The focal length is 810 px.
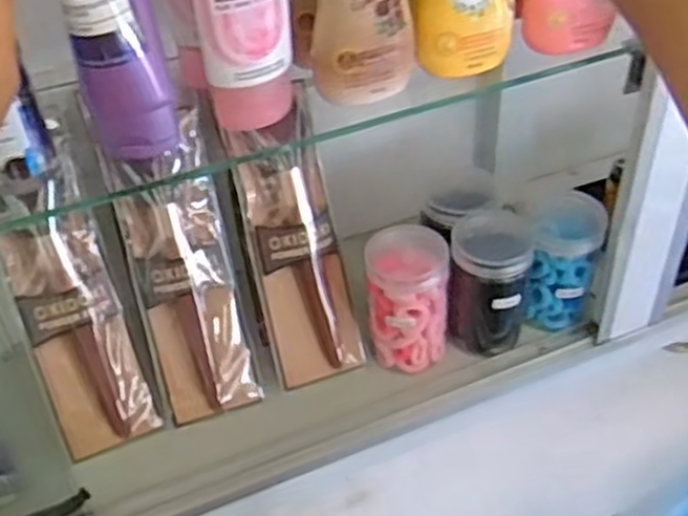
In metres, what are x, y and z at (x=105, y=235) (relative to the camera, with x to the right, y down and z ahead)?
(-0.147, -0.014, 0.501)

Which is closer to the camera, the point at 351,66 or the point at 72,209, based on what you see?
the point at 351,66

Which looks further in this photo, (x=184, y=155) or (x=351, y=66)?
(x=184, y=155)

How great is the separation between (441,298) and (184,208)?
0.177 m

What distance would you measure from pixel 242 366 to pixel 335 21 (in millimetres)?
247

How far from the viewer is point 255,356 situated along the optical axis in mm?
551

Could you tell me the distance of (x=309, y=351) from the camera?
559 mm

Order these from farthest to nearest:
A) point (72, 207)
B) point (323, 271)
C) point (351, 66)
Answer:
point (323, 271) > point (72, 207) > point (351, 66)

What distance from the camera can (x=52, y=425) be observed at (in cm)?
51.0

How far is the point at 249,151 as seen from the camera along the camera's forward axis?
518mm

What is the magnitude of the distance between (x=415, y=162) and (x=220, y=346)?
0.717 feet

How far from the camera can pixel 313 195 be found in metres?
0.536

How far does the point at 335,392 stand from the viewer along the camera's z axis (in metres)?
0.573

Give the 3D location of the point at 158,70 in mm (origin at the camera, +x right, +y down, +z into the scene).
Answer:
(-88, -89, 385)

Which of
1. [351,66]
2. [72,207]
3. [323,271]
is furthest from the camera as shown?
[323,271]

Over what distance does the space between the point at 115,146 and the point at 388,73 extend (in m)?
0.143

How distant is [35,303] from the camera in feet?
1.606

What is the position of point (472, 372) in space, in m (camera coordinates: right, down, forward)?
(0.093, 0.083, 0.589)

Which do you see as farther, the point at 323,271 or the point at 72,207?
the point at 323,271

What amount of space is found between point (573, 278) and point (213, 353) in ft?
0.821

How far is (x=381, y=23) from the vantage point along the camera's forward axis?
15.79 inches

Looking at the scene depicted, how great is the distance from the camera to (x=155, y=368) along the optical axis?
528 mm

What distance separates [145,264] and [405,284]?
16.5 cm
